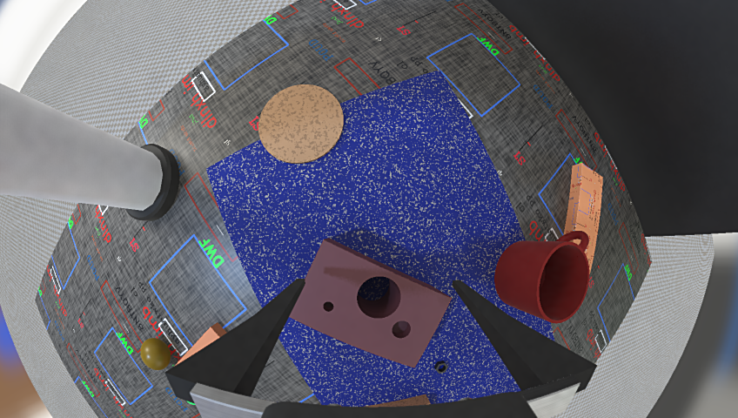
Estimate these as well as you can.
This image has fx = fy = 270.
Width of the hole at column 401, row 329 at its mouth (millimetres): 15 mm
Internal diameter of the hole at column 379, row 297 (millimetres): 34 mm
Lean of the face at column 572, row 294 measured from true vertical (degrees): 0°
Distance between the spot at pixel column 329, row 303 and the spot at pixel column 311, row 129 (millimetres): 170 mm
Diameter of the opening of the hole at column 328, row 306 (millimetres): 8 mm
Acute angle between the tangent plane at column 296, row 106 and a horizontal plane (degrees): 0°
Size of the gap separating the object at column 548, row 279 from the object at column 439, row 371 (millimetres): 95 mm
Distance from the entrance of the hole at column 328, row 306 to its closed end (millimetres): 12 mm
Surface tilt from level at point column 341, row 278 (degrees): 0°
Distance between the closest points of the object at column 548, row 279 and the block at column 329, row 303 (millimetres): 76 mm
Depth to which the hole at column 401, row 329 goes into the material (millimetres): 12 mm
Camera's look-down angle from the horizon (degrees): 83°
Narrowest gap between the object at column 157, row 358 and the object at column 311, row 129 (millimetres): 256 mm
